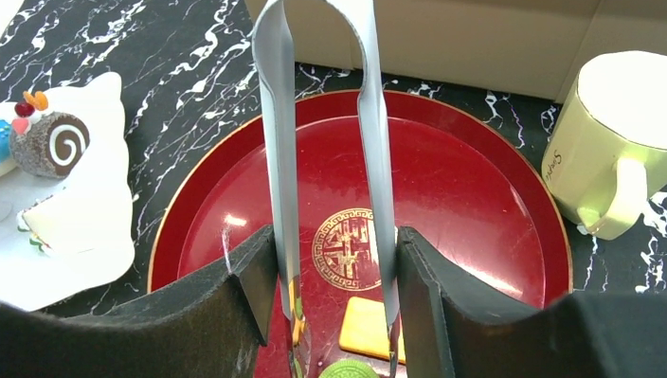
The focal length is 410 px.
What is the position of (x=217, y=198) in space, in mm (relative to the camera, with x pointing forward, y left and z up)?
(358, 99, -8)

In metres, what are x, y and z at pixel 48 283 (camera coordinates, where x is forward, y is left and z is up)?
(0.313, 0.210, -0.070)

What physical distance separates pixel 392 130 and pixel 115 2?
1.445 ft

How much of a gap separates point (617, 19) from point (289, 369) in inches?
13.49

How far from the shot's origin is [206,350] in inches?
3.00

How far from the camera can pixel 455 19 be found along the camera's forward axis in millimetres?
337

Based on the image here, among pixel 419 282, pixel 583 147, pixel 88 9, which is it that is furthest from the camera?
pixel 88 9

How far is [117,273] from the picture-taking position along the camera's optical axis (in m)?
0.31

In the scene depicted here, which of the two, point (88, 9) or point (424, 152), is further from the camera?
point (88, 9)

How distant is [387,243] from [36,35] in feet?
1.98

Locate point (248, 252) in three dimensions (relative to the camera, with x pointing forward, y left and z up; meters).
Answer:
(0.115, 0.023, -0.018)

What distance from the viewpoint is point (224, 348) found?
0.09 m

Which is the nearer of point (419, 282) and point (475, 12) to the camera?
point (419, 282)

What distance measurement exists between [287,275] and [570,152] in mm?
217

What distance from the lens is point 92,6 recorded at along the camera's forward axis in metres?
0.56

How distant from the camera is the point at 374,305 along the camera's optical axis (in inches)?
11.13

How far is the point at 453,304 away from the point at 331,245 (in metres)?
0.25

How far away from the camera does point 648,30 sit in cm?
28.7

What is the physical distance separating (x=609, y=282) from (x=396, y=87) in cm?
25.7

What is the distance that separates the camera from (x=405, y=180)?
349mm

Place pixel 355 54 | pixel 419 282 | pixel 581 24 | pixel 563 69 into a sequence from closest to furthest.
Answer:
pixel 419 282, pixel 581 24, pixel 563 69, pixel 355 54

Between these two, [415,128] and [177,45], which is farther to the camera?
[177,45]

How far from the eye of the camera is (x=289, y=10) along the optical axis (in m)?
0.39
